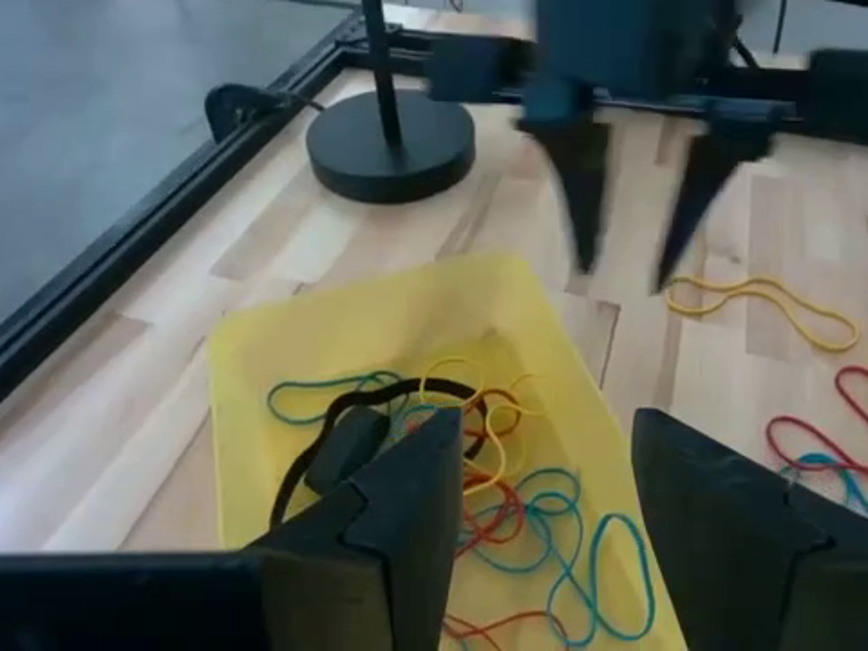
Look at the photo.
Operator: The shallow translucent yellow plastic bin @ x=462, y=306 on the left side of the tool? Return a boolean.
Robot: True
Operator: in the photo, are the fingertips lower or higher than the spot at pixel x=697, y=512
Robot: Higher
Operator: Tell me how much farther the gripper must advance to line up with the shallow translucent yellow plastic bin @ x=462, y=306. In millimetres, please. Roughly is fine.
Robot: 272
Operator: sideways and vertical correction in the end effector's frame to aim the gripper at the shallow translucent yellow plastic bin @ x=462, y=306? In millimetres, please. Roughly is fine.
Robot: 34 to the left / 61 down
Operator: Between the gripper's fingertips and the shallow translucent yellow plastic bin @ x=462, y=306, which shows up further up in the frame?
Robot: The shallow translucent yellow plastic bin @ x=462, y=306
